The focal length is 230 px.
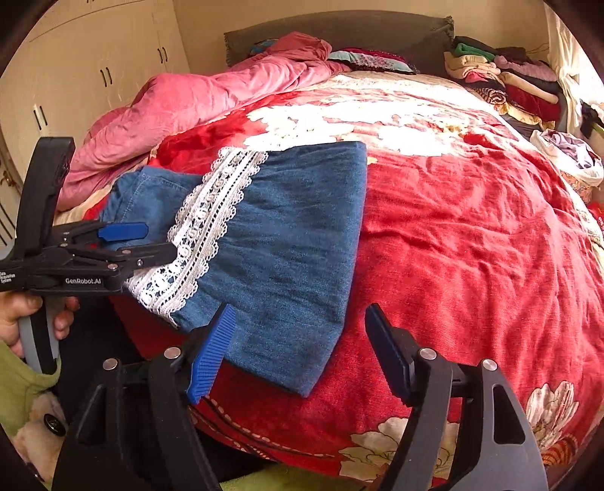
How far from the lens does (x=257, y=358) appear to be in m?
0.13

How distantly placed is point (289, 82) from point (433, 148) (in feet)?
2.55

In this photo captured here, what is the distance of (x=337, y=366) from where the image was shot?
0.421ft

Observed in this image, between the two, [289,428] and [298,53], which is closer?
[289,428]

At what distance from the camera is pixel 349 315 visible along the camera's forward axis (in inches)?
5.68

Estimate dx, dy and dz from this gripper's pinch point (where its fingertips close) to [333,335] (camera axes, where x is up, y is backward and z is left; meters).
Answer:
(-0.017, -0.005, -0.020)

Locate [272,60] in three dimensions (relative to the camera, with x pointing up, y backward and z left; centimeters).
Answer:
(84.8, -78.7, 12.5)

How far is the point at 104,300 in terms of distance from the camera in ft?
0.67

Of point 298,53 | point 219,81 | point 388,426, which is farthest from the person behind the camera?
point 298,53

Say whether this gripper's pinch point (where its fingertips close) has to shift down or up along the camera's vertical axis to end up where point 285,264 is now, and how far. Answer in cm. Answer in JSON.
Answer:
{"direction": "up", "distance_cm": 2.5}

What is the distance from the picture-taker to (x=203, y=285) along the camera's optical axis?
0.17 m

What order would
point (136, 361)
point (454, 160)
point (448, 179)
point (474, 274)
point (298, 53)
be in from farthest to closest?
point (298, 53) → point (454, 160) → point (448, 179) → point (136, 361) → point (474, 274)

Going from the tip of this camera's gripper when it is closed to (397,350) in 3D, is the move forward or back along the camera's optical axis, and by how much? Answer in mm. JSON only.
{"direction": "back", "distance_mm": 54}

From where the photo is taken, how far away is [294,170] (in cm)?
22.2

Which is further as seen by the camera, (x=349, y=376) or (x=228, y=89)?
(x=228, y=89)

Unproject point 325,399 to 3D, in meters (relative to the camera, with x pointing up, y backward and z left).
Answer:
(-0.094, -0.121, -0.016)

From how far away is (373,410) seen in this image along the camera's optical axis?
0.11m

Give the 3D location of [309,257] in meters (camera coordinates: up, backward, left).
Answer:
(-0.006, -0.168, -0.007)

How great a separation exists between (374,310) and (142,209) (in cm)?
27.8

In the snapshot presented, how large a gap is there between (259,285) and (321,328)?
5.4cm

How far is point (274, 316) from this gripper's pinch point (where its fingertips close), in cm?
2.7

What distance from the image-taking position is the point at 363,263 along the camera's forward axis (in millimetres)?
168

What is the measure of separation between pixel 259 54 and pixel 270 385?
6.386ft

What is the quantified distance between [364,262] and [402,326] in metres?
0.06

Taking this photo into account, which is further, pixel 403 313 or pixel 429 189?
pixel 429 189

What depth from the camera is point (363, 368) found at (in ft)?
0.41

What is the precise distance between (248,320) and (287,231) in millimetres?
76
